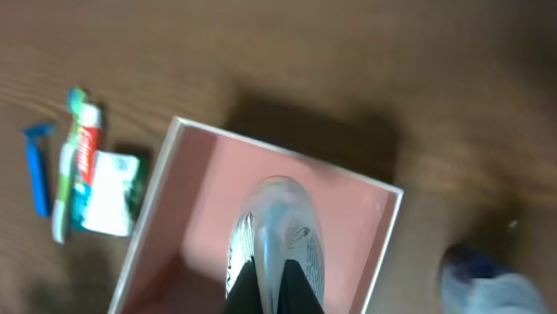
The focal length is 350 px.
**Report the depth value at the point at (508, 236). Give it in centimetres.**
It's roughly 31.4 centimetres from the lens.

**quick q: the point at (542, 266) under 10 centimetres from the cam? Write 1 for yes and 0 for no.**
0

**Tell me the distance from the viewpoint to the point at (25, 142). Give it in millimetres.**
Maybe 442 millimetres.

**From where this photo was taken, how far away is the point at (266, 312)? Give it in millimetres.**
That's 68 millimetres.

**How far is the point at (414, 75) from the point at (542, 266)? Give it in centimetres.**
Looks like 20.3 centimetres.

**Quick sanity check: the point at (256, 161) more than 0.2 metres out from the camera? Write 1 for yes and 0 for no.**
1

